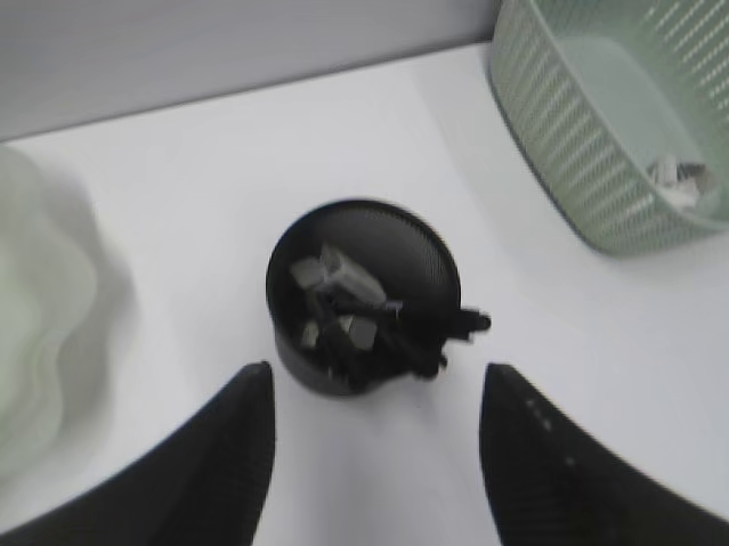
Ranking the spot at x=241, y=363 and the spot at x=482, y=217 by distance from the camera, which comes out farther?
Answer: The spot at x=482, y=217.
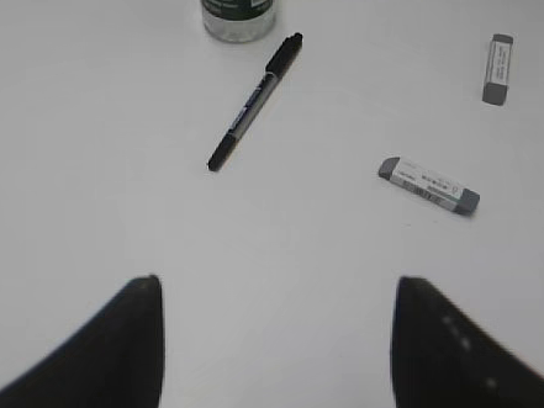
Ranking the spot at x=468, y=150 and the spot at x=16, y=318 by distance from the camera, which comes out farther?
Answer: The spot at x=468, y=150.
